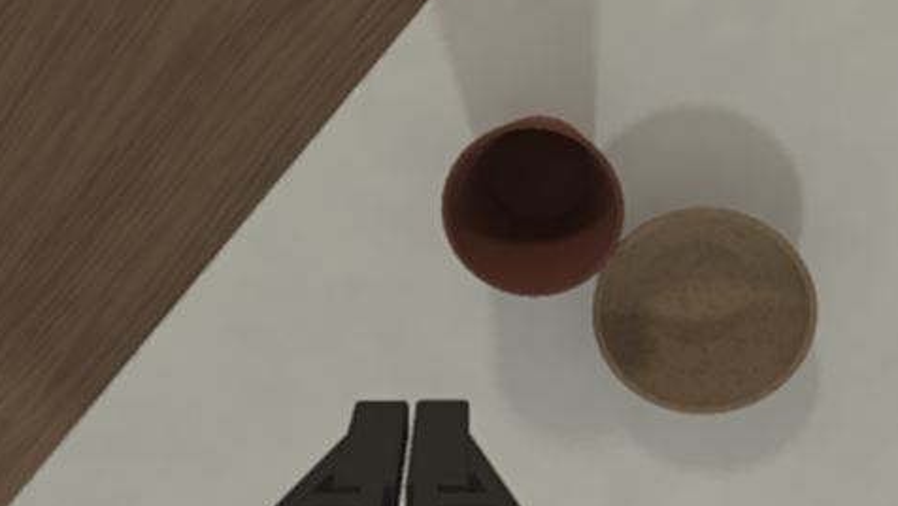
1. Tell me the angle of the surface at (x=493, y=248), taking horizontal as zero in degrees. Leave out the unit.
80
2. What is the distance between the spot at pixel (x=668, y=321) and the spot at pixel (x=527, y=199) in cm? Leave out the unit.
10.8
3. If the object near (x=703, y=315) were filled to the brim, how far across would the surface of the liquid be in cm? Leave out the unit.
11.0
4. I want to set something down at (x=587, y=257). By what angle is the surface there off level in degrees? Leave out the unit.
80
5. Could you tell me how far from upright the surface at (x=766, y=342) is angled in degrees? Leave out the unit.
46
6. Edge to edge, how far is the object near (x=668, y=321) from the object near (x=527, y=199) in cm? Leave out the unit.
1.7
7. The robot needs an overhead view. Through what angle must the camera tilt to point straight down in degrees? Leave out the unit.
21
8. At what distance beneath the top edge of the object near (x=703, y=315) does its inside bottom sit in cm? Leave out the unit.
3.1
